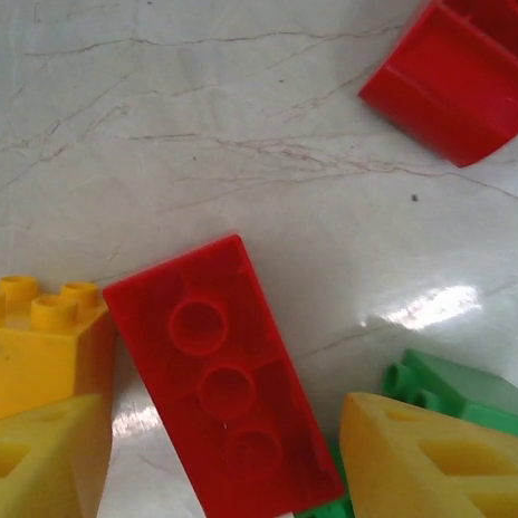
If the yellow lego located at x=16, y=351 and the curved red lego located at x=479, y=66 were packed in a box in reverse order from how the photo shows them, which side would the curved red lego located at x=479, y=66 be on, left or right? Return JSON. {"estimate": "left"}
If the yellow lego located at x=16, y=351 tows the curved red lego located at x=479, y=66 behind it, which way is the pair heading in the image, right or left? Return JSON. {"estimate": "left"}
If we cropped this photo down to only its right half, would the green lego located at x=473, y=396 still be in it? Return JSON. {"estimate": "yes"}
Which direction, right or left, do you sweep the green lego located at x=473, y=396 to get it farther from the gripper, as the camera sees it? Return JSON. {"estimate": "right"}
